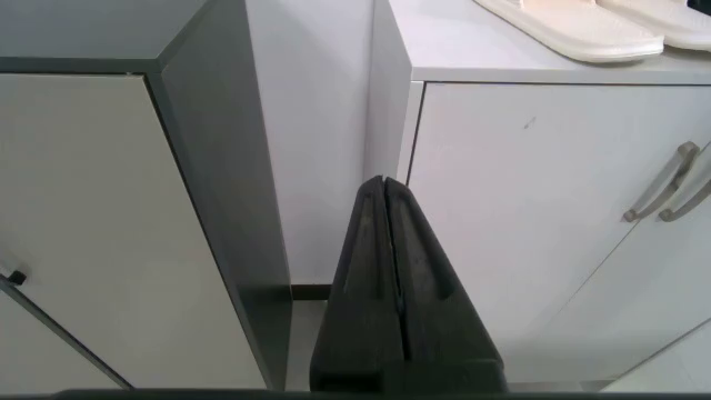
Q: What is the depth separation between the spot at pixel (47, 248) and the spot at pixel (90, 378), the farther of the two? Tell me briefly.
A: My estimate is 23.2 centimeters.
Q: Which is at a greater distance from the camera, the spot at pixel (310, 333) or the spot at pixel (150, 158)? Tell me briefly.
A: That would be the spot at pixel (310, 333).
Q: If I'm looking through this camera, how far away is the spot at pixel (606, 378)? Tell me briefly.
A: Around 69.6 centimeters.
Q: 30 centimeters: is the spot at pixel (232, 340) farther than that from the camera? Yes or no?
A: yes
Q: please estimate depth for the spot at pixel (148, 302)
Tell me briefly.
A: The spot at pixel (148, 302) sits about 45.2 centimeters away.
